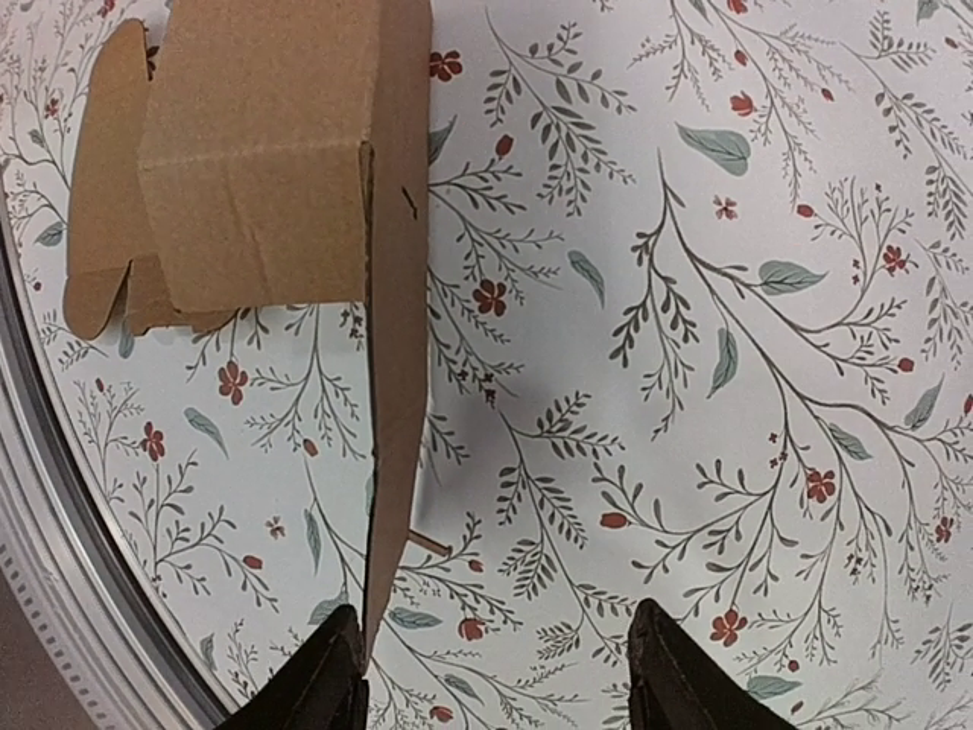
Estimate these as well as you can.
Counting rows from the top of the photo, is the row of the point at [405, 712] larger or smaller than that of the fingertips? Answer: The row number is larger for the point at [405, 712].
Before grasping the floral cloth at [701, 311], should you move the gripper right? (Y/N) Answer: Y.
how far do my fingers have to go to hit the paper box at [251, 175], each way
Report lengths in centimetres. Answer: 5.4 centimetres to the left, 8.2 centimetres up and 4.8 centimetres forward, gripper frame.
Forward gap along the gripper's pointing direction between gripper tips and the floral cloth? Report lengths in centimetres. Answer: Estimated 12.0 centimetres.
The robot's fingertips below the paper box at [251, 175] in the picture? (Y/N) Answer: Y.
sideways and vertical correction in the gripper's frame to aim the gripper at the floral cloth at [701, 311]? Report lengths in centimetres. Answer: The in-plane displacement from the gripper axis to the floral cloth at [701, 311] amounts to 8.3 centimetres to the right and 2.5 centimetres up.
